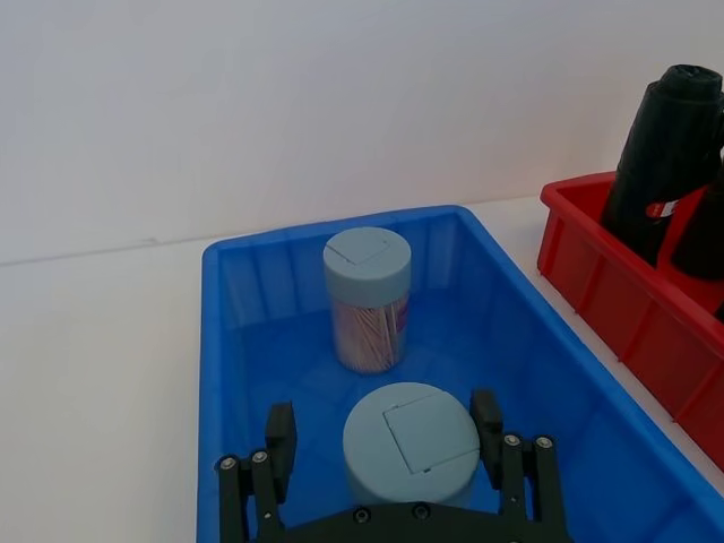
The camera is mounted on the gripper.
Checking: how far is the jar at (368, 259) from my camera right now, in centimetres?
I'd say 23.4 centimetres.
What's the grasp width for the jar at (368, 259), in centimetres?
Somewhere near 4.1 centimetres.
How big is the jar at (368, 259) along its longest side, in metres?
Somewhere around 0.087 metres.
